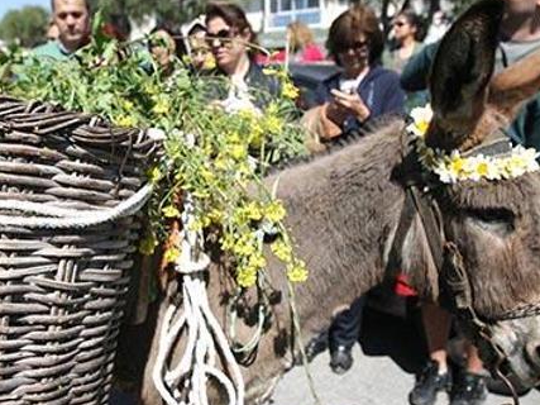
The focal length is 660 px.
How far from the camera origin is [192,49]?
7.04ft

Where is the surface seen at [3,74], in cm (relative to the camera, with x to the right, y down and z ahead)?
(-74, -36, 180)

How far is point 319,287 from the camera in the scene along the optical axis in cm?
227

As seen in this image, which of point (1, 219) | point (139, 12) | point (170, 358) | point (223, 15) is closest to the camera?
point (1, 219)

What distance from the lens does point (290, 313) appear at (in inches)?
88.2

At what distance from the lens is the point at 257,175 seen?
2086mm

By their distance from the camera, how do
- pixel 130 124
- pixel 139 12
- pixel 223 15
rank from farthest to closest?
pixel 139 12 > pixel 223 15 > pixel 130 124

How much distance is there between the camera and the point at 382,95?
13.2 feet

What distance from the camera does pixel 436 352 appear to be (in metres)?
4.34

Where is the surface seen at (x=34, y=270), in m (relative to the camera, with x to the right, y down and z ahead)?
(-0.52, 0.15, 1.44)

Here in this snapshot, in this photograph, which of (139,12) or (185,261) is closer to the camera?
(185,261)

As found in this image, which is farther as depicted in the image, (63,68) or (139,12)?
(139,12)

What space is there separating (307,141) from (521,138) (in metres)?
1.33

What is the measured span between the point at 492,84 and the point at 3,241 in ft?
4.81

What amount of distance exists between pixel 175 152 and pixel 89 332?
516mm

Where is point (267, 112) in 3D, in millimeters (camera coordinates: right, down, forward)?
(-10, -294, 2170)

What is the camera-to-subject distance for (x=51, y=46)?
4279 mm

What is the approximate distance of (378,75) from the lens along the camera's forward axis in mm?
4118

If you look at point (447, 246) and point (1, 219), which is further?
point (447, 246)

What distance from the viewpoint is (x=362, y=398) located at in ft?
14.3

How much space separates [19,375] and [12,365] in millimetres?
33

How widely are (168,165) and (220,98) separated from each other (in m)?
0.67

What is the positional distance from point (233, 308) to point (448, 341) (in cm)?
281
